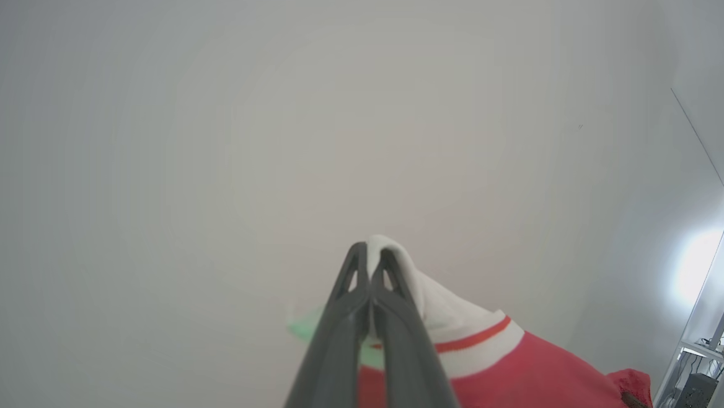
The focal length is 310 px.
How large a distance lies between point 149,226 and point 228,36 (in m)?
0.146

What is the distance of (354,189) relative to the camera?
280 mm

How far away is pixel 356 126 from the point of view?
270mm

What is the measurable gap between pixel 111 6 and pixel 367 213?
235 mm

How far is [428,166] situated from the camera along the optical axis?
30.8 centimetres

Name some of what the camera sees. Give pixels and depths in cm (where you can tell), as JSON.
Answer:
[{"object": "dark box", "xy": [692, 401]}, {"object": "metal rack", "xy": [719, 330]}, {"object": "pale wall", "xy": [258, 109], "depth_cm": 23.6}]

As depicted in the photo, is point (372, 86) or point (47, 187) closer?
point (47, 187)

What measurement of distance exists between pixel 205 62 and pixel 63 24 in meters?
0.081

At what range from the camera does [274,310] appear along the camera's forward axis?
264mm

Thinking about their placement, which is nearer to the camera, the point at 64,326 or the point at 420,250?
the point at 64,326

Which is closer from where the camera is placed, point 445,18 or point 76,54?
point 76,54

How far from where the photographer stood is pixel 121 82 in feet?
0.653

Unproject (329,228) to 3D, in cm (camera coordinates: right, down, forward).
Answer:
(-2.9, 2.1, 27.5)

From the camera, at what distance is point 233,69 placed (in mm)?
225

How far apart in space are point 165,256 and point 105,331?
0.215 ft

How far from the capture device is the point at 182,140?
0.717 feet

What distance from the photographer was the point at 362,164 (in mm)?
279

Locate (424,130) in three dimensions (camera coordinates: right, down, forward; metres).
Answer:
(0.061, -0.073, 0.299)
